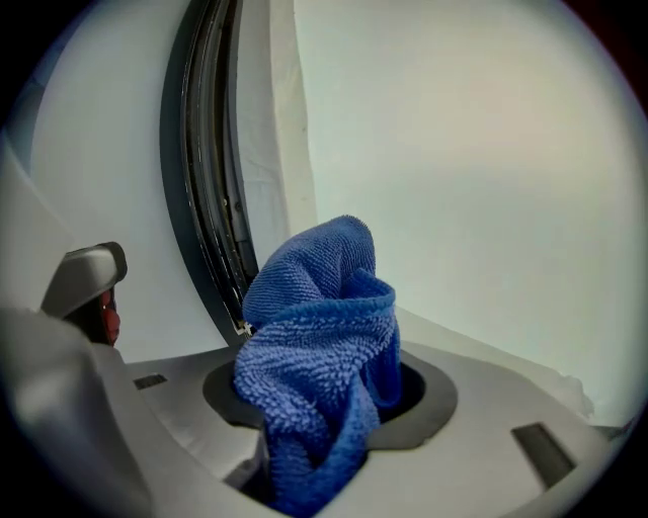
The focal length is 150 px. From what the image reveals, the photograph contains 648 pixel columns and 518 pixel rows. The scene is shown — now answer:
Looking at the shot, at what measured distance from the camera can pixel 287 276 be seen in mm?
75

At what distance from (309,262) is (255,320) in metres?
0.042

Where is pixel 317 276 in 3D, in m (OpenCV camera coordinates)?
(-0.004, 0.009, 0.078)

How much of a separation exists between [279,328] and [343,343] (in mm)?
26

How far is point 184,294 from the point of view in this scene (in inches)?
6.27

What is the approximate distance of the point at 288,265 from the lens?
3.01 inches

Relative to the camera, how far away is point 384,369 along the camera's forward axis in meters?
0.060

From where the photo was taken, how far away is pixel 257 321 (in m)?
0.072

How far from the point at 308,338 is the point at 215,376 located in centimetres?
4.6

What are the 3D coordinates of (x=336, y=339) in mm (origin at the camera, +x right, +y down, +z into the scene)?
(4, 32, 57)

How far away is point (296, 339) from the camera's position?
0.056 metres

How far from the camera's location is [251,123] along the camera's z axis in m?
0.122

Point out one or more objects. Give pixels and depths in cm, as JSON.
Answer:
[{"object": "blue cloth", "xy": [313, 333], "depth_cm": 5.7}]

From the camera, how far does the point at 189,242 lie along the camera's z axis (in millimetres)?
145
